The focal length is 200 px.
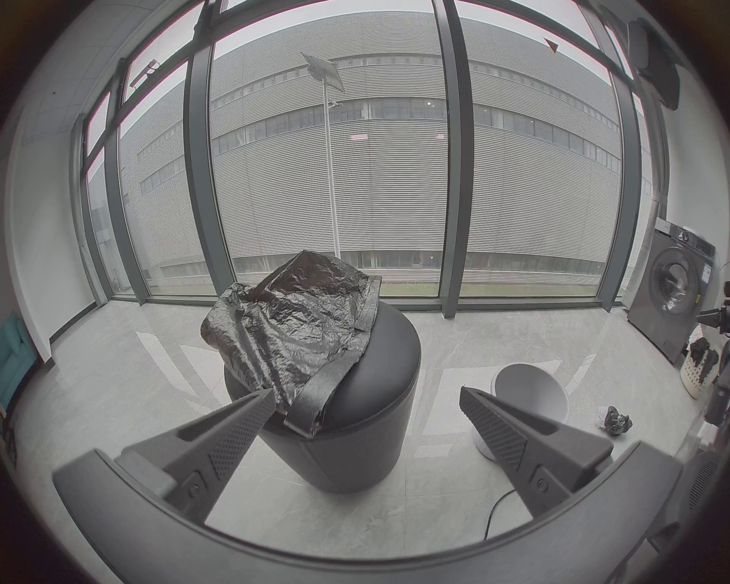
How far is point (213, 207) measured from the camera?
1026mm

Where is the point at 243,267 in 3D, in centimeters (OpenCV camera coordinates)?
(-82.4, -16.8, 120.3)

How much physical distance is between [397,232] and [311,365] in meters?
0.94

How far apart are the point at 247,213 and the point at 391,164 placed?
874 mm

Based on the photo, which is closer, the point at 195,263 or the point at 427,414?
the point at 427,414

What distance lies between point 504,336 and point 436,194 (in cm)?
82.6

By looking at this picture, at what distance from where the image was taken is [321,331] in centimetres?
28.6

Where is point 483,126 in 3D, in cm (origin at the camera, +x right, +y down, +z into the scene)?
(58.8, -82.6, 70.3)

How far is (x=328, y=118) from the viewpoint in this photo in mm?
781

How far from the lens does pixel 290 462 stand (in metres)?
0.25

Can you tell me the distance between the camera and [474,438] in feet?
1.60

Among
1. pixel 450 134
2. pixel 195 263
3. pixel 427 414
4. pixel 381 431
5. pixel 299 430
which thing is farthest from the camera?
pixel 195 263

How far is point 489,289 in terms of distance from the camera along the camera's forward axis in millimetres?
1109

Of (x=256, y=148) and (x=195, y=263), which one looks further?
(x=195, y=263)

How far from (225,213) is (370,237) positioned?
938 millimetres

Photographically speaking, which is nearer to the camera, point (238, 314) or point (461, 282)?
point (238, 314)

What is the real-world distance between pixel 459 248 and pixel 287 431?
3.261ft

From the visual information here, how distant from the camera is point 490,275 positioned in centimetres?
106.8

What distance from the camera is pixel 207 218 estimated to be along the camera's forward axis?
999 millimetres

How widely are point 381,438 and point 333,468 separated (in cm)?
10.3

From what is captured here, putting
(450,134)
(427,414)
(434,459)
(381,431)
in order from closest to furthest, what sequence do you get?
(381,431), (434,459), (427,414), (450,134)

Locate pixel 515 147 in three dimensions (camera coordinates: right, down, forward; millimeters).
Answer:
(789, -760, 719)

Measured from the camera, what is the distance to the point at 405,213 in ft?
3.22
